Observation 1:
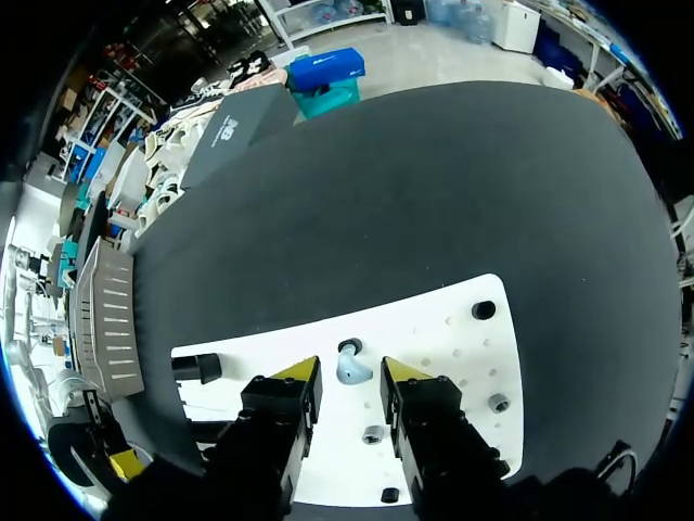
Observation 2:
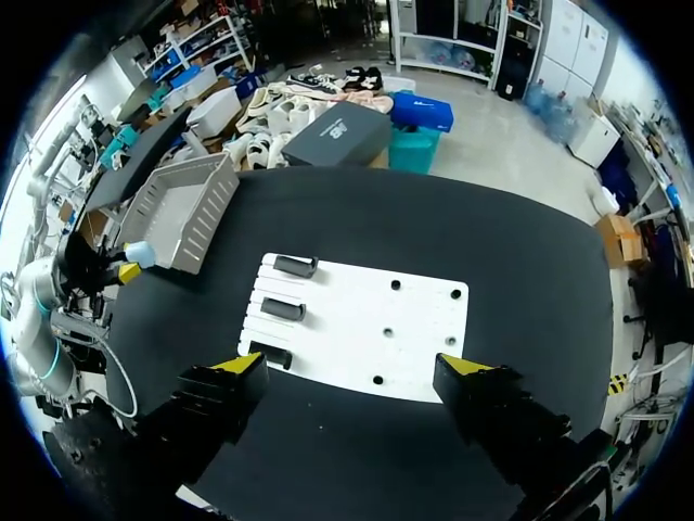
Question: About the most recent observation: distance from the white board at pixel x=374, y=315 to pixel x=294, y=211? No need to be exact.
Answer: The vector from the white board at pixel x=374, y=315 to pixel x=294, y=211 has a length of 22 centimetres.

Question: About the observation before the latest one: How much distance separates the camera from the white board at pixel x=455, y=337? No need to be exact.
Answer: Seen from the camera, the white board at pixel x=455, y=337 lies at a depth of 12 centimetres.

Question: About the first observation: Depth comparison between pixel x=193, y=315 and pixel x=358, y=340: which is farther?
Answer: Between pixel x=358, y=340 and pixel x=193, y=315, the one that lies farther from the camera is pixel x=193, y=315.

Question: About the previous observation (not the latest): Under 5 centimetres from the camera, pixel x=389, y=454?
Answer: No.

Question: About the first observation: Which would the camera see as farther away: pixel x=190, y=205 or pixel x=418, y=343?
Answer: Of pixel x=190, y=205 and pixel x=418, y=343, the more remote from the camera is pixel x=190, y=205.

